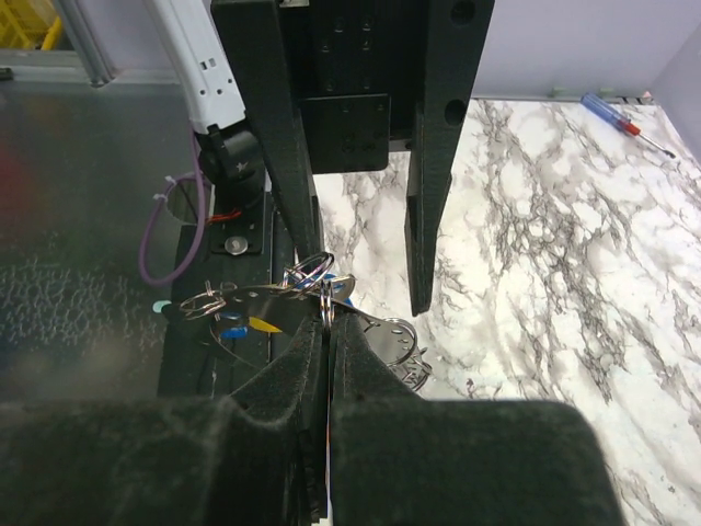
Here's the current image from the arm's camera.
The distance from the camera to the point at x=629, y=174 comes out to 28.3 in.
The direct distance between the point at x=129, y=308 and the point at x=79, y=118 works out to 14.5 in.
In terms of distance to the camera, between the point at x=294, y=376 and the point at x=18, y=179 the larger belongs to the point at x=18, y=179.
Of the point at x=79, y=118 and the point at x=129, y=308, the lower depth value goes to the point at x=129, y=308.
